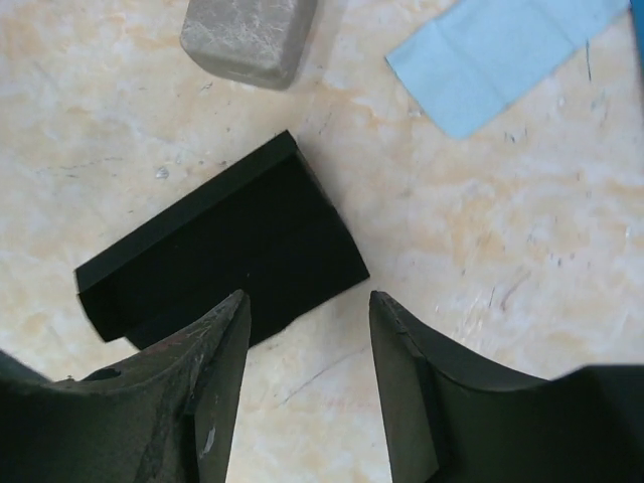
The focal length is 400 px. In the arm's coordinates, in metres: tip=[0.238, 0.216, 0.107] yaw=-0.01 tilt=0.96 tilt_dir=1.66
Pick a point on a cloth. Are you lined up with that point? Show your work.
Cloth: at (503, 60)
Where the gripper would land if it went straight down: (336, 290)
Error right in the image ≈ 0.101 m
Error up in the image ≈ 0.136 m
Image right, in the arm's axes = (cos(yaw), sin(yaw)) = (cos(-0.01), sin(-0.01)) = (1.000, -0.010)
Image up, in the arm's axes = (-sin(yaw), cos(yaw)) = (0.010, 1.000)
Move = error right × image right + error up × image up = 0.101 × (1.000, -0.010) + 0.136 × (0.010, 1.000) = (0.102, 0.135) m
Goal = tip + move = (0.238, 0.216) + (0.102, 0.135) = (0.340, 0.351) m
Distance to move = √(0.102² + 0.135²) = 0.169 m
Lined up (within 0.02 m)? 0.169 ≥ 0.02, so no
